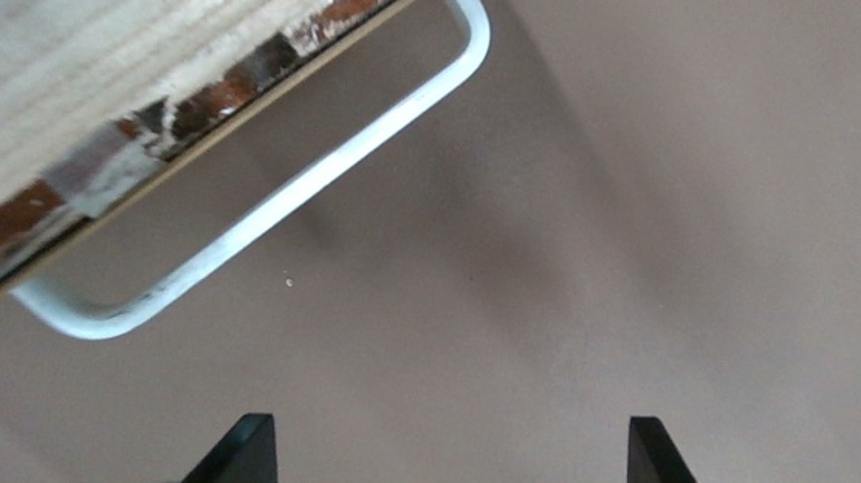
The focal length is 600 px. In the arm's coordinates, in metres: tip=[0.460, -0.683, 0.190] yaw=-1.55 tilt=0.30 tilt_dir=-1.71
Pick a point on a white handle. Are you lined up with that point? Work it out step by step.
White handle: at (73, 316)
Spot straight below the gripper: (374, 287)
Offset right in the picture ≈ -0.108 m
Offset up in the picture ≈ 0.030 m (measured parallel to the ground, though from here the point appears below the landing spot)
Picture right, in the arm's axes = (cos(yaw), sin(yaw)) = (cos(-1.55), sin(-1.55)) = (0.021, -1.000)
Picture up, in the arm's axes = (-sin(yaw), cos(yaw)) = (1.000, 0.021)
Move = offset right × picture right + offset up × picture up = -0.108 × (0.021, -1.000) + 0.030 × (1.000, 0.021) = (0.028, 0.109) m
New position = tip + move = (0.460, -0.683) + (0.028, 0.109) = (0.488, -0.574) m
Length of the move = √(0.028² + 0.109²) = 0.113 m
Lined up (within 0.02 m)? 0.113 ≥ 0.02, so no
